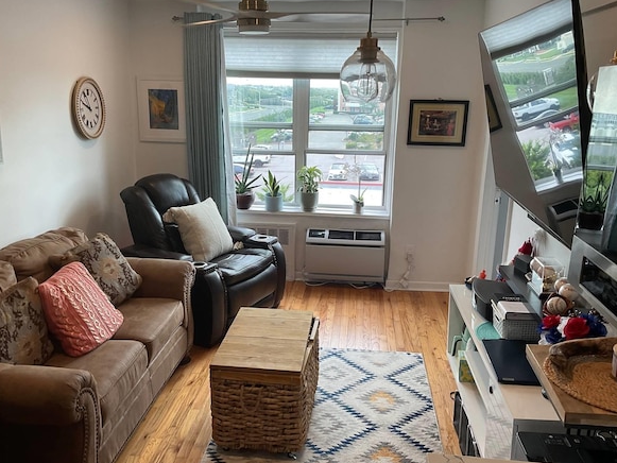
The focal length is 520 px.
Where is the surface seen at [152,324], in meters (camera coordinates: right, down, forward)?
(-0.85, 0.51, 2.83)

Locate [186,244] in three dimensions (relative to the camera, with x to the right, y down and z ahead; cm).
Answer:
(-90, 10, 380)

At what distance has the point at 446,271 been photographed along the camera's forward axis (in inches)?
185

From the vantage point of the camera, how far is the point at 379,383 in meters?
3.16

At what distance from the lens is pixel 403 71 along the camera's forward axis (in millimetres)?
4296

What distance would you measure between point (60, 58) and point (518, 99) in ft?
9.59

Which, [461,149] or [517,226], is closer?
[517,226]

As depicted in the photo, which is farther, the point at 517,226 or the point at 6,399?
the point at 517,226

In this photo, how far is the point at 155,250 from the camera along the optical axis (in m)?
3.63

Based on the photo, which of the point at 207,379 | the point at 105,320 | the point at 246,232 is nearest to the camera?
the point at 105,320

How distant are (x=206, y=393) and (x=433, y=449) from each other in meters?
1.29

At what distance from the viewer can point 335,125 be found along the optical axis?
15.8ft

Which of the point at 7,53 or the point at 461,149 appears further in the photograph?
the point at 461,149

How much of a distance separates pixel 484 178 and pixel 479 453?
240cm

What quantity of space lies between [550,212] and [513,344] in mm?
580

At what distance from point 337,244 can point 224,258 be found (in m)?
1.17

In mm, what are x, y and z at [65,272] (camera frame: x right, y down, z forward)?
(-1242, 209, 2633)

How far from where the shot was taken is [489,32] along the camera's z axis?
2.39 meters

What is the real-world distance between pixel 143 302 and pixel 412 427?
169cm

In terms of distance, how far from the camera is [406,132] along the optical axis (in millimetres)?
4390

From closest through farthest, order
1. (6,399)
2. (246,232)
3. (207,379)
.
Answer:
1. (6,399)
2. (207,379)
3. (246,232)

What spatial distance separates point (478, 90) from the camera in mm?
4269

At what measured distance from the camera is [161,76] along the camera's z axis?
4.57m
